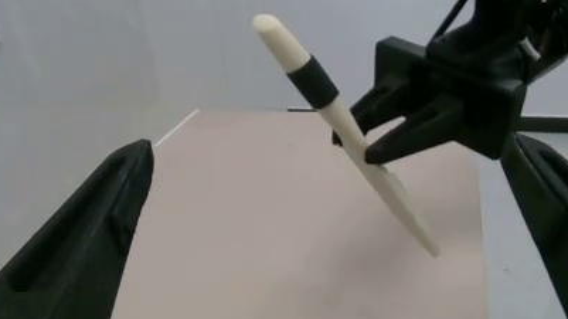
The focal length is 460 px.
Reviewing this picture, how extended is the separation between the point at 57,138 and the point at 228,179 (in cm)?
25.8

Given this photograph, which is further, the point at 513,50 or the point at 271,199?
the point at 271,199

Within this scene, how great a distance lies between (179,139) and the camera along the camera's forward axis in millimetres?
940

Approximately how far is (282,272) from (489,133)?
303 mm

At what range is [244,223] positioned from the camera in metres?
0.643

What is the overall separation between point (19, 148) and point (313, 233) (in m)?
0.389

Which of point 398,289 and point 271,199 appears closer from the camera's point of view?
point 398,289

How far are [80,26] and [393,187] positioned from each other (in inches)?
21.20

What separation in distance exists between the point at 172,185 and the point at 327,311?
390 millimetres

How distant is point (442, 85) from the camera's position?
335mm

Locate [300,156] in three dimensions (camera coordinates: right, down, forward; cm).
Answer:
(2.9, -0.3, 80.8)

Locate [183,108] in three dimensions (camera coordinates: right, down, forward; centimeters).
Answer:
(-21.5, -10.7, 100.0)

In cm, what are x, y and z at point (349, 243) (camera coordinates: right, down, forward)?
(8.1, 10.6, 57.6)

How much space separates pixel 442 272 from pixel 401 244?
6.6cm

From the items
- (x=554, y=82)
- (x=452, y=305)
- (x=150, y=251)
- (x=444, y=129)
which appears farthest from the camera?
(x=554, y=82)

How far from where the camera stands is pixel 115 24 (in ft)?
2.446

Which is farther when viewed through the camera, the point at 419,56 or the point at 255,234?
the point at 255,234

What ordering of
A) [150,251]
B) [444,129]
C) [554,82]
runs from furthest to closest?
[554,82] > [150,251] > [444,129]

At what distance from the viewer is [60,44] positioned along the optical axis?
640mm

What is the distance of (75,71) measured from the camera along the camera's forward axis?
26.44 inches

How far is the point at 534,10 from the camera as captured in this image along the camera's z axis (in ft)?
1.036

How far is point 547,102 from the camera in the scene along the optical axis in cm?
198.7

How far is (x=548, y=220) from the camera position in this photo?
105mm
